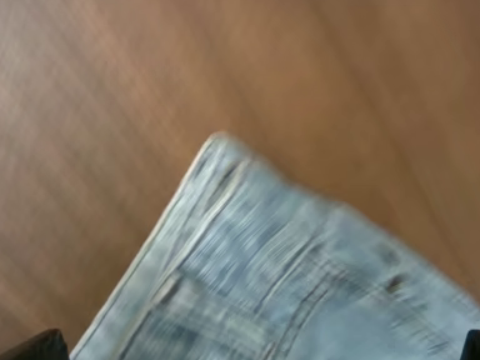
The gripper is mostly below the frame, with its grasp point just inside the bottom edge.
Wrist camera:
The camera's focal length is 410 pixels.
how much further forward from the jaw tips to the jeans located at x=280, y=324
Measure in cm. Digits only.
9.9

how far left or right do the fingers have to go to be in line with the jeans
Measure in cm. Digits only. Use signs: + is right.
0.7

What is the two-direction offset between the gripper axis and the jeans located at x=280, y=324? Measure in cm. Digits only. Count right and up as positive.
(0.7, -8.1)

